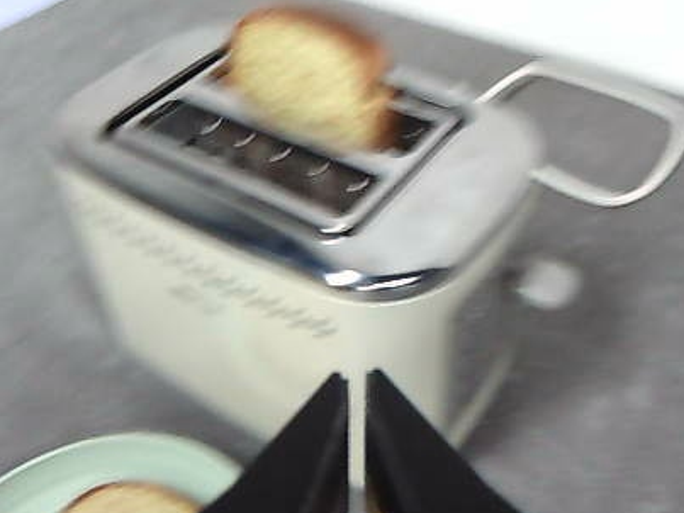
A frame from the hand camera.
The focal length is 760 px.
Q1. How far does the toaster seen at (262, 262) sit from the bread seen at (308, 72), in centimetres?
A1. 11.6 cm

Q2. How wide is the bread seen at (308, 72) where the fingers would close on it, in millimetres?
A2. 65 mm

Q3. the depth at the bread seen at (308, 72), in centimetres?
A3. 40.2 cm

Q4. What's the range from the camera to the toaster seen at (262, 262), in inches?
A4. 13.3 in

